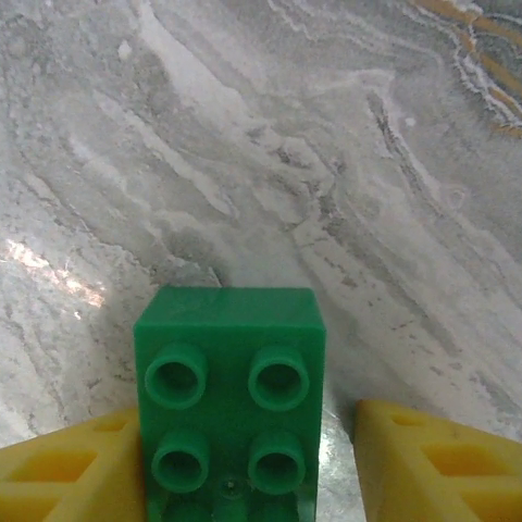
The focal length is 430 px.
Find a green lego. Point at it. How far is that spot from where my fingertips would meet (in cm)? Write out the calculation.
Where the fingertips would meet: at (259, 422), depth ≈ 9.3 cm
Green lego: at (230, 358), depth ≈ 7.0 cm
Forward = object depth - fingertip depth = 7.0 - 9.3 = -2.3 cm
Right of the fingertips ≈ -0.5 cm
Down from the fingertips ≈ -1.9 cm
Straight-line distance = sqrt(forward^2 + right^2 + down^2) = sqrt((-2.3)^2 + (-0.5)^2 + (-1.9)^2) = 3.0 cm
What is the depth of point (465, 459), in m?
0.071
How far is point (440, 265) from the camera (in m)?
0.084
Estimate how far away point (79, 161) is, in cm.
8.0
